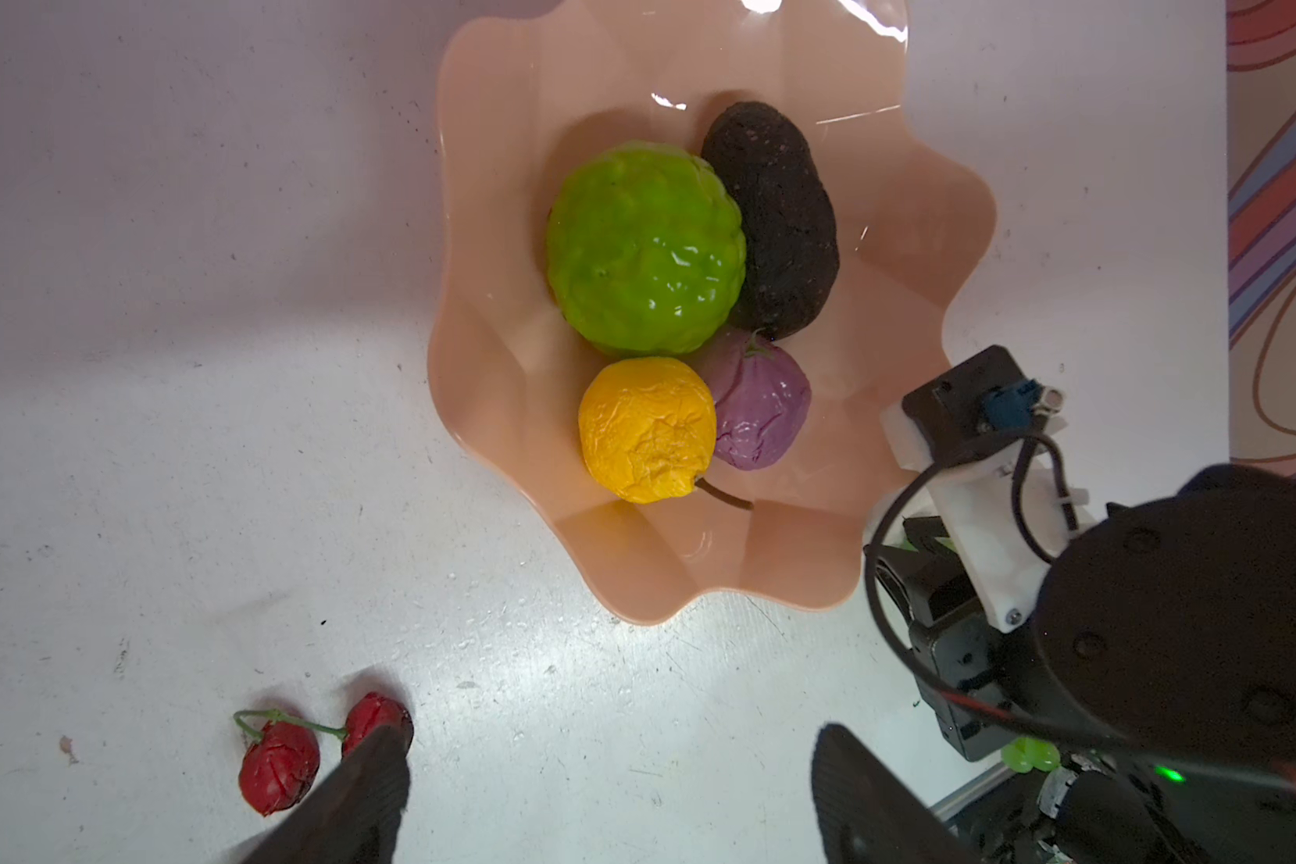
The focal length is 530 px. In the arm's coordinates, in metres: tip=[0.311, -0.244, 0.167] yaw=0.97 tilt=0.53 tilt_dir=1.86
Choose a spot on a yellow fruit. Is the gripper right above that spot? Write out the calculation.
Yellow fruit: pixel (648, 424)
Going straight down, the gripper lands at: (481, 559)
Gap right in the image ≈ 0.048 m
Gap up in the image ≈ 0.057 m
Image right, in the arm's axes = (cos(yaw), sin(yaw)) = (cos(0.97), sin(0.97)) = (0.565, 0.825)
Image up, in the arm's axes = (-sin(yaw), cos(yaw)) = (-0.825, 0.565)
Move = gap right × image right + gap up × image up = 0.048 × (0.565, 0.825) + 0.057 × (-0.825, 0.565) = (-0.020, 0.072) m
Target = tip + move = (0.311, -0.244) + (-0.020, 0.072) = (0.291, -0.172) m
Length of the move = √((-0.020)² + 0.072²) = 0.075 m
Lined up (within 0.02 m)? 0.075 ≥ 0.02, so no
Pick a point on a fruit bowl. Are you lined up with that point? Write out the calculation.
Fruit bowl: pixel (580, 80)
Going straight down, the gripper lands at: (481, 559)
Gap right in the image ≈ 0.033 m
Gap up in the image ≈ 0.179 m
Image right, in the arm's axes = (cos(yaw), sin(yaw)) = (cos(0.97), sin(0.97)) = (0.565, 0.825)
Image up, in the arm's axes = (-sin(yaw), cos(yaw)) = (-0.825, 0.565)
Move = gap right × image right + gap up × image up = 0.033 × (0.565, 0.825) + 0.179 × (-0.825, 0.565) = (-0.129, 0.128) m
Target = tip + move = (0.311, -0.244) + (-0.129, 0.128) = (0.182, -0.116) m
Length of the move = √((-0.129)² + 0.128²) = 0.182 m
Lined up (within 0.02 m)? 0.182 ≥ 0.02, so no
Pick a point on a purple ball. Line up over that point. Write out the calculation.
Purple ball: pixel (752, 376)
Going straight down, the gripper lands at: (481, 559)
Gap right in the image ≈ 0.099 m
Gap up in the image ≈ 0.075 m
Image right, in the arm's axes = (cos(yaw), sin(yaw)) = (cos(0.97), sin(0.97)) = (0.565, 0.825)
Image up, in the arm's axes = (-sin(yaw), cos(yaw)) = (-0.825, 0.565)
Move = gap right × image right + gap up × image up = 0.099 × (0.565, 0.825) + 0.075 × (-0.825, 0.565) = (-0.006, 0.124) m
Target = tip + move = (0.311, -0.244) + (-0.006, 0.124) = (0.305, -0.120) m
Length of the move = √((-0.006)² + 0.124²) = 0.124 m
Lined up already (within 0.02 m)? 0.124 ≥ 0.02, so no
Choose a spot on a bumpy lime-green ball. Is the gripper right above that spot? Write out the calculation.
Bumpy lime-green ball: pixel (642, 226)
Going straight down, the gripper lands at: (481, 559)
Gap right in the image ≈ 0.044 m
Gap up in the image ≈ 0.118 m
Image right, in the arm's axes = (cos(yaw), sin(yaw)) = (cos(0.97), sin(0.97)) = (0.565, 0.825)
Image up, in the arm's axes = (-sin(yaw), cos(yaw)) = (-0.825, 0.565)
Move = gap right × image right + gap up × image up = 0.044 × (0.565, 0.825) + 0.118 × (-0.825, 0.565) = (-0.072, 0.103) m
Target = tip + move = (0.311, -0.244) + (-0.072, 0.103) = (0.239, -0.141) m
Length of the move = √((-0.072)² + 0.103²) = 0.126 m
Lined up (within 0.02 m)? 0.126 ≥ 0.02, so no
